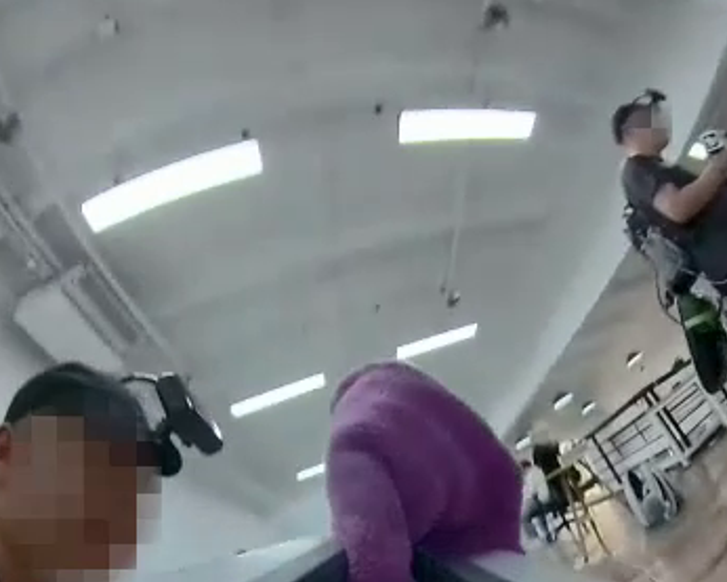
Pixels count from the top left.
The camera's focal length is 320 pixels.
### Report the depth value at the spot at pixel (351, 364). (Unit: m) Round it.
4.88 m

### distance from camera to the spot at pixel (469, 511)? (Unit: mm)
90 mm

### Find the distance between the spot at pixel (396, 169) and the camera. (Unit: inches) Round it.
119 in

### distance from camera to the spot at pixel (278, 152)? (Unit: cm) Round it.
257 cm

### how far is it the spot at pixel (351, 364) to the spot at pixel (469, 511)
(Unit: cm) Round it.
491 cm

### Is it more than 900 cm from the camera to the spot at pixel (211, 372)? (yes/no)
No

